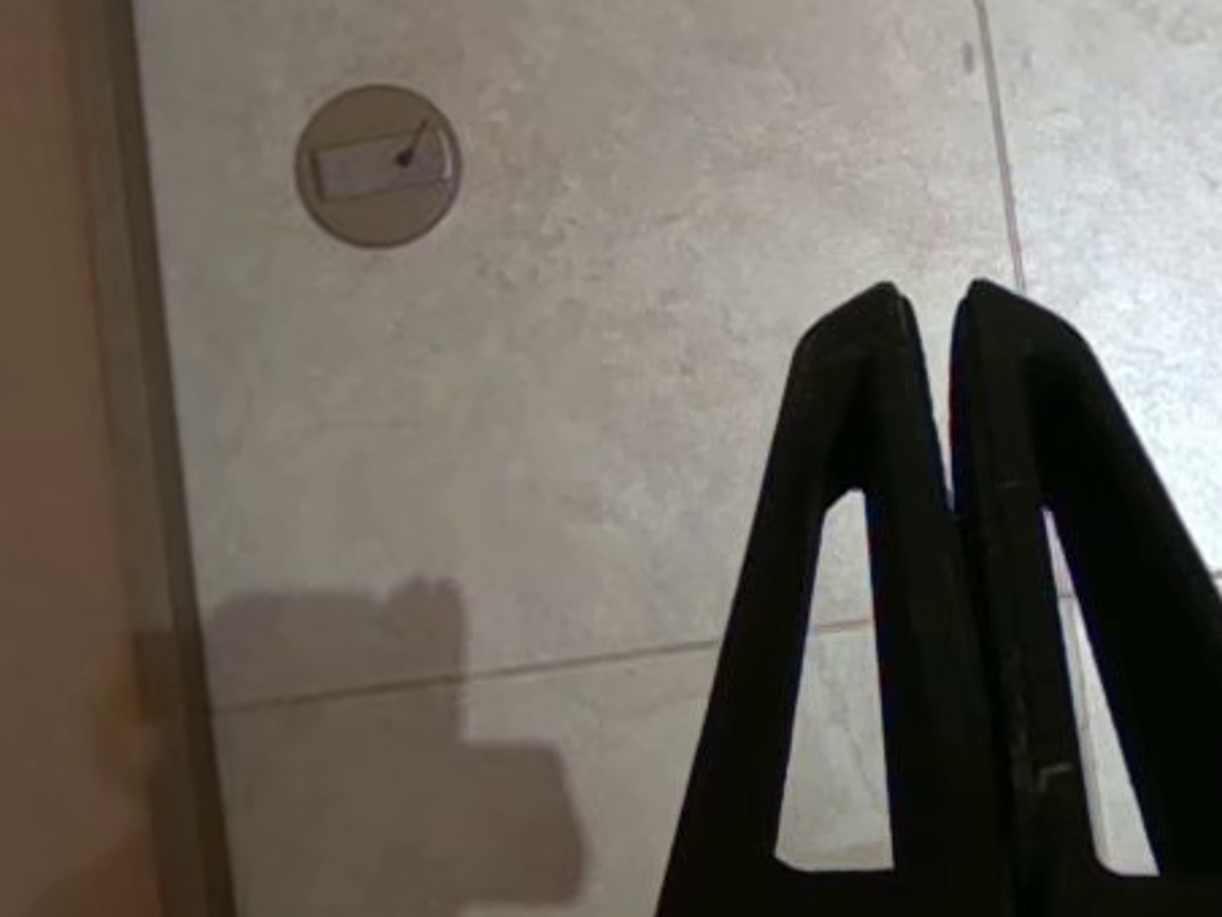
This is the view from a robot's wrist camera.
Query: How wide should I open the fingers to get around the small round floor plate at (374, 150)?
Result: 58 millimeters.
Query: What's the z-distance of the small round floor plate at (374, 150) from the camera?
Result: 632 millimeters.
